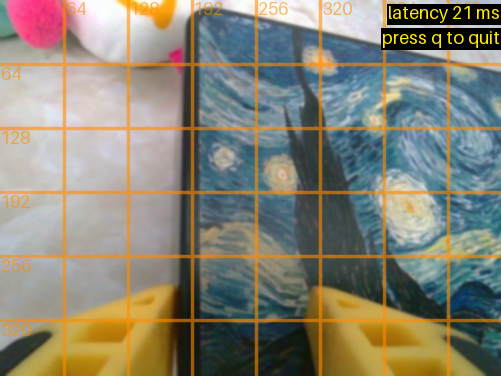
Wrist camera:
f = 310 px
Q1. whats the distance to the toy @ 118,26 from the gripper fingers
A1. 15.8 centimetres

